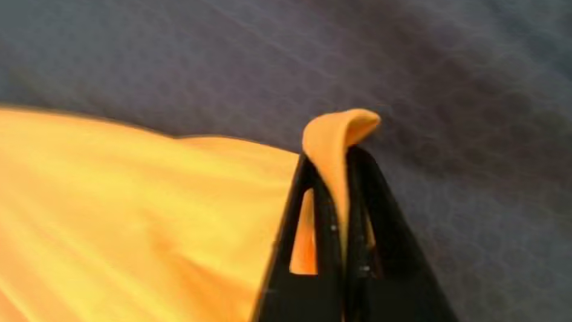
1. How far away from the viewer does the spot at pixel (140, 19) sit? In mm, please.
149 mm.
2. Tell me how far into the scene the spot at pixel (171, 126) sits, measured from the camera. In mm, please.
155 mm.
3. I want to know how far the spot at pixel (96, 109) is from the camera. In mm, please.
170 mm.
4. i need the depth for the spot at pixel (99, 106)
In mm, please.
169 mm.
5. Can you measure the spot at pixel (140, 19) to the spot at pixel (99, 106)? In mm, please.
44 mm.
6. Distance, the spot at pixel (96, 109) to the spot at pixel (375, 105)? In mm, please.
120 mm.
7. From the camera, how far is the spot at pixel (375, 105)? In mm, please.
122 mm.
